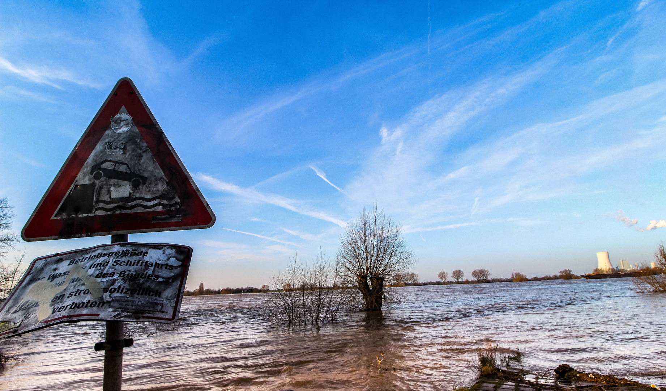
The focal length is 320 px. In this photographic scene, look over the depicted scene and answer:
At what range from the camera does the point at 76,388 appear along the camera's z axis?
724 cm

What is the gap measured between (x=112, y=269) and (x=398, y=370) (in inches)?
281

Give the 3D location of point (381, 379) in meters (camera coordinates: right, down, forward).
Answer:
(1.01, 3.78, 6.51)

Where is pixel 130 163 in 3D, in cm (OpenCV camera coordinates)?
(-116, -18, 181)

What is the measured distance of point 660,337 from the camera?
382 inches

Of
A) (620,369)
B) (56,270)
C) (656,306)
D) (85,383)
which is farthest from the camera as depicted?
(656,306)

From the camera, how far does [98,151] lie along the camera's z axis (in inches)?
72.6

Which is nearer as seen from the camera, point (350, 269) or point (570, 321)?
point (570, 321)

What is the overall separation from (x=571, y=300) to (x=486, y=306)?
804 cm

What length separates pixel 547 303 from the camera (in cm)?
2598

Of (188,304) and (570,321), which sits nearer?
(570,321)

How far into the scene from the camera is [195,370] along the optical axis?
8359 mm

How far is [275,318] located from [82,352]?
8.57 m

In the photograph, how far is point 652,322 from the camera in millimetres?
12891

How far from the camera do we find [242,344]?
1252 centimetres

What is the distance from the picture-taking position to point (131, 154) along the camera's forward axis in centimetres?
185

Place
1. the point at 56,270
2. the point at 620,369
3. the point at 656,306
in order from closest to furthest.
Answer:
the point at 56,270 → the point at 620,369 → the point at 656,306

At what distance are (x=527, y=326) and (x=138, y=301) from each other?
15923mm

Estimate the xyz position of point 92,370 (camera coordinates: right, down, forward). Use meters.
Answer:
(-6.93, 5.03, 9.09)

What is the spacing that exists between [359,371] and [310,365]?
5.15 feet

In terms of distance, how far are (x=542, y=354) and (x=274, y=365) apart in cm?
692

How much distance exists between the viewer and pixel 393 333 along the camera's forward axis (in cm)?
1294

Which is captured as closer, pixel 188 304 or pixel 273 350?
pixel 273 350
